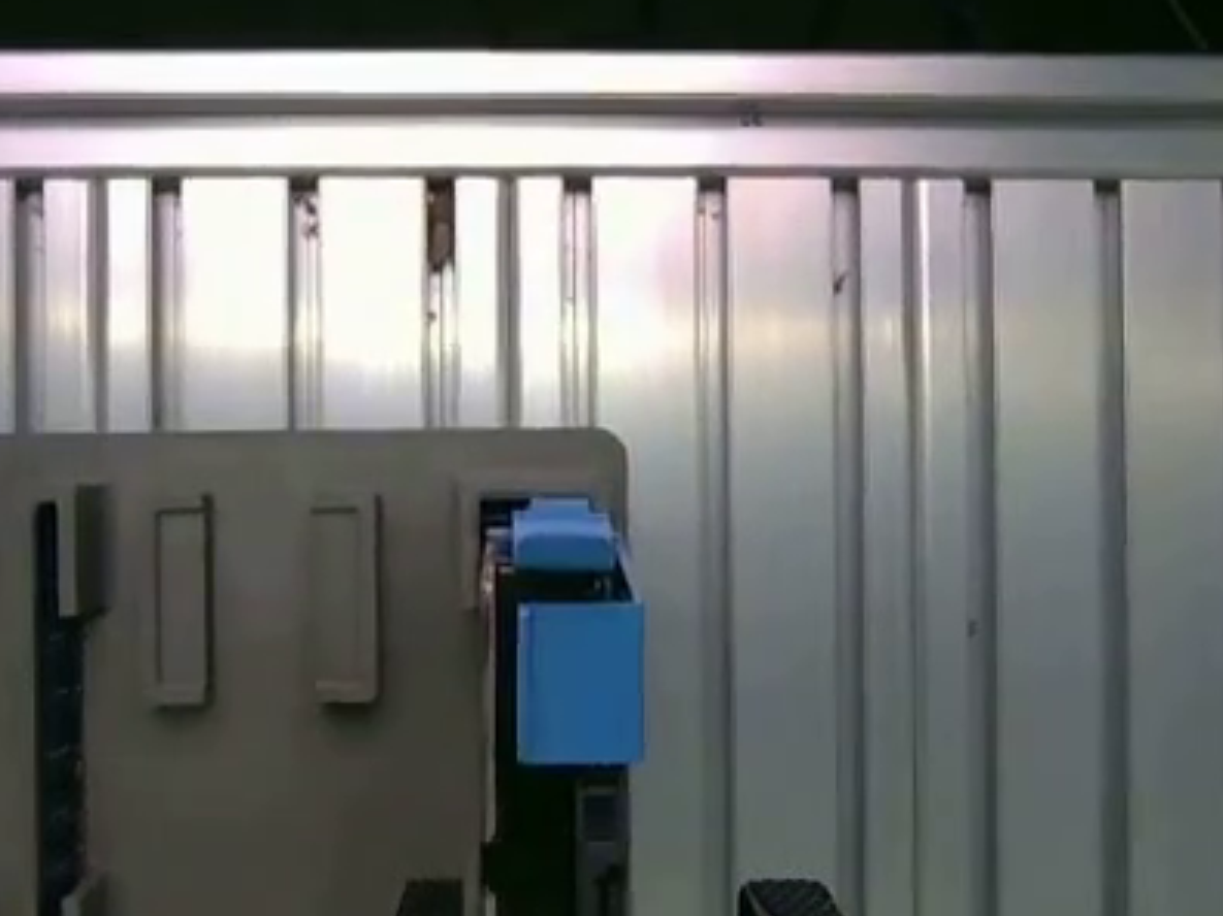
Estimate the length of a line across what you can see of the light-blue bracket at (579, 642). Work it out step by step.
Actual size ≈ 4.3 cm
Edges: (575, 498), (584, 764)
Apparent size = √((584 − 575)² + (764 − 498)²) = 266 px
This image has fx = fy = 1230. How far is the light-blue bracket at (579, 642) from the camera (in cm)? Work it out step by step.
Depth = focal length × actual size ÷ apparent size = 1230 × 4.3 ÷ 266 = 19.9 cm
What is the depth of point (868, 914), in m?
0.363
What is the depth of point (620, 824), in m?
0.205
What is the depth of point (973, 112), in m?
0.371
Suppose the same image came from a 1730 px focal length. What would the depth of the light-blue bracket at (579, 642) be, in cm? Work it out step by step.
Depth = focal length × actual size ÷ apparent size = 1730 × 4.3 ÷ 266 = 28.0 cm
